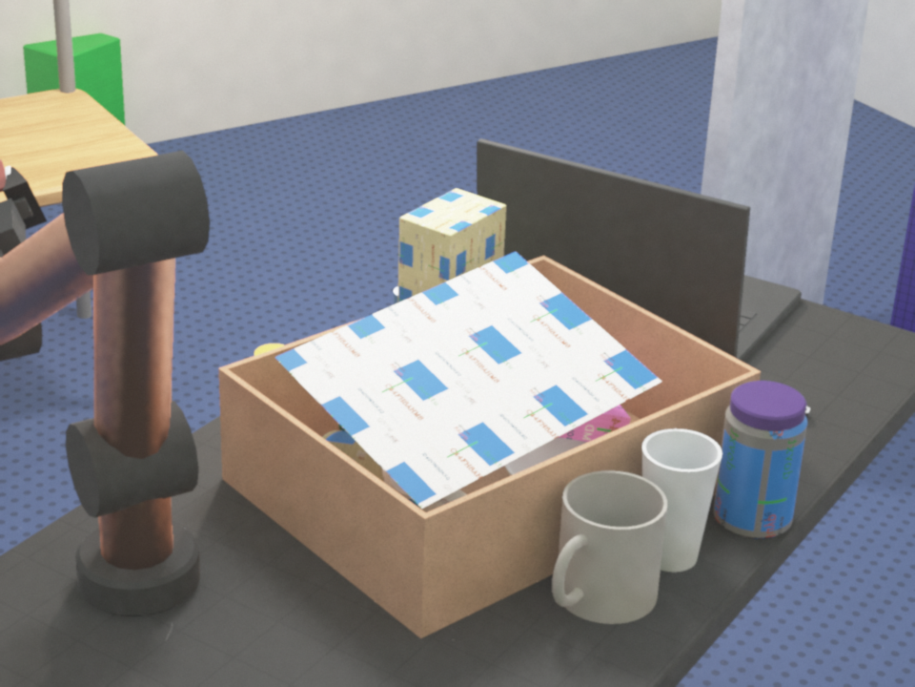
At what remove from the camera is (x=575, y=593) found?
1.488m

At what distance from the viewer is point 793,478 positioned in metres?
1.590

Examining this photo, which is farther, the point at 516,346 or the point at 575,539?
the point at 516,346

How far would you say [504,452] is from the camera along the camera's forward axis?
1.561 metres

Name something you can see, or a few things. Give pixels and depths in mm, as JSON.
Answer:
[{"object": "mug", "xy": [606, 555], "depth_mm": 1465}]

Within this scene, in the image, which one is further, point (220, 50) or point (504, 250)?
point (220, 50)

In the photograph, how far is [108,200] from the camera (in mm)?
1270

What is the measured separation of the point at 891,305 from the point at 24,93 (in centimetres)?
194.7

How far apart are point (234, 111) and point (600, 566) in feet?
9.747

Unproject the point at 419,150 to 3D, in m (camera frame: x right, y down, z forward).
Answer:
(-0.089, -0.458, 4.206)

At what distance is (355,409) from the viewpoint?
5.138 ft

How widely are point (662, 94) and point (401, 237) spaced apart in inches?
113.61

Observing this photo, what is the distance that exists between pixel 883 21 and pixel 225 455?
10.569 feet

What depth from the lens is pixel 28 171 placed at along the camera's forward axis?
2.883 m

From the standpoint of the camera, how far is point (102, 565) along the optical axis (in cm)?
148.7

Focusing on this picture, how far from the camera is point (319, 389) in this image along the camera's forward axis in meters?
1.576

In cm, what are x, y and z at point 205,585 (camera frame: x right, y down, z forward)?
(-21.7, 20.8, 152.5)

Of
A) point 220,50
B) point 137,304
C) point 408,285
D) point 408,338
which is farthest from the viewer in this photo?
point 220,50
